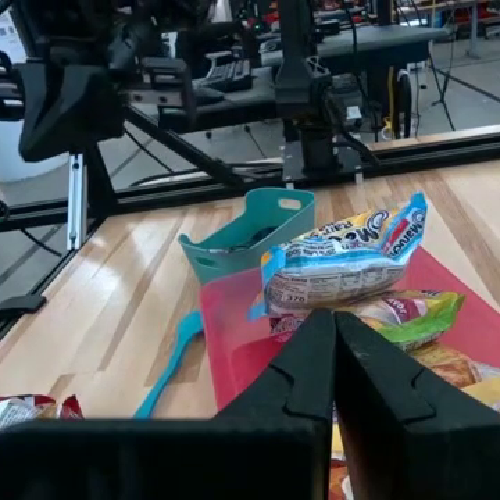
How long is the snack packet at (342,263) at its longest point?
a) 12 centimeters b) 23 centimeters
a
